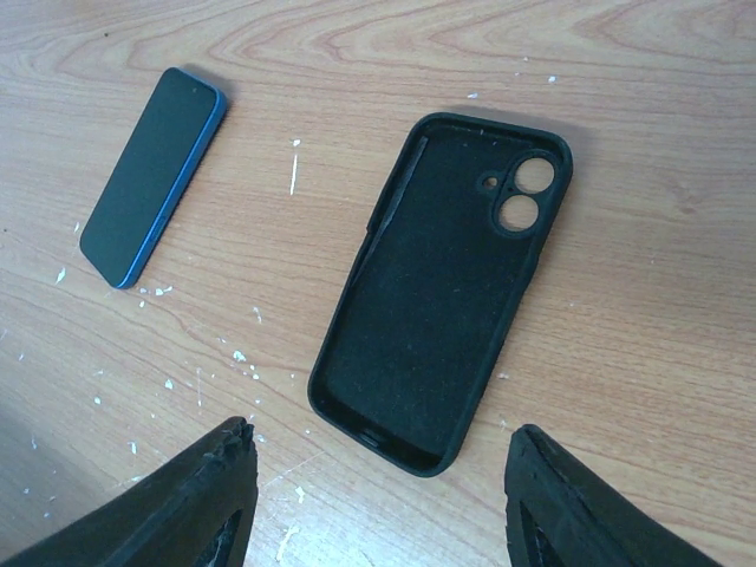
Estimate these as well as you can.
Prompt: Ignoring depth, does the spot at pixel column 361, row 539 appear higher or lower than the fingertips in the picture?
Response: Lower

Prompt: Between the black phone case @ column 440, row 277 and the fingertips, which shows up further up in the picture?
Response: The black phone case @ column 440, row 277

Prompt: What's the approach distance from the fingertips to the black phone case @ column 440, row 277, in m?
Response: 0.11 metres

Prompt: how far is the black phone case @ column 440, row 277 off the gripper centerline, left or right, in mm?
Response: Right: 24 millimetres

